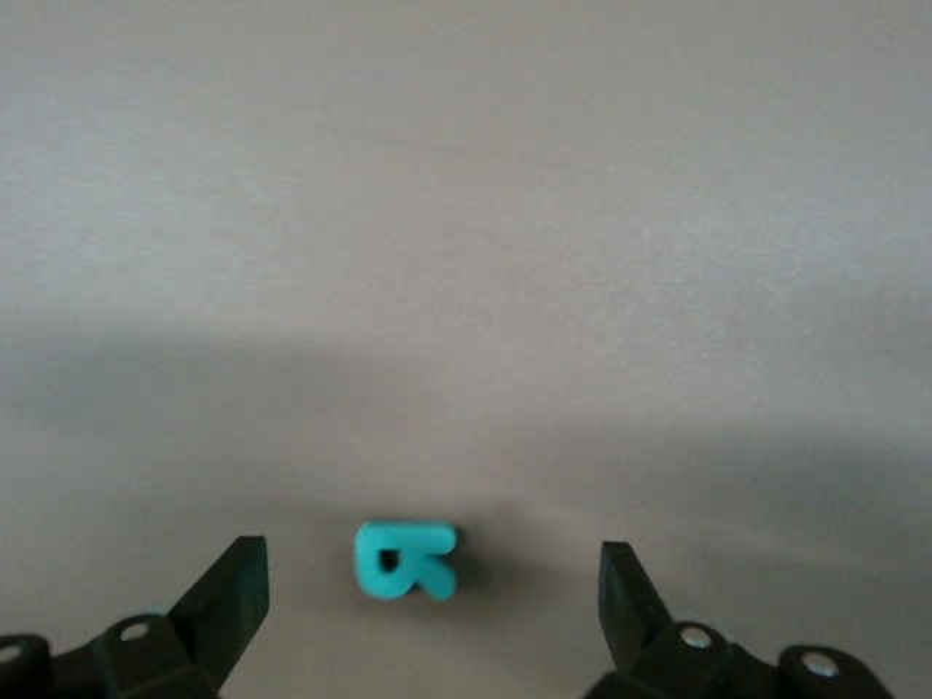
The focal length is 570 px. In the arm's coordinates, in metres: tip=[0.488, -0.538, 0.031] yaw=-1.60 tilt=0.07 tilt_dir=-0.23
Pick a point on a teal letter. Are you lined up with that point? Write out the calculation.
Teal letter: pixel (405, 562)
Spot straight below the gripper: (439, 535)
Error right in the image: about -0.012 m
Error up in the image: about -0.009 m
Image right, in the arm's axes = (cos(yaw), sin(yaw)) = (cos(-1.60), sin(-1.60)) = (-0.029, -1.000)
Image up, in the arm's axes = (-sin(yaw), cos(yaw)) = (1.000, -0.029)
Move = error right * image right + error up * image up = -0.012 * (-0.029, -1.000) + (-0.009) * (1.000, -0.029) = (-0.009, 0.012) m
New position = tip + move = (0.488, -0.538) + (-0.009, 0.012) = (0.479, -0.526) m
Length of the move = sqrt((-0.009)^2 + 0.012^2) = 0.015 m
Lined up (within 0.02 m)? 0.015 < 0.02, so yes
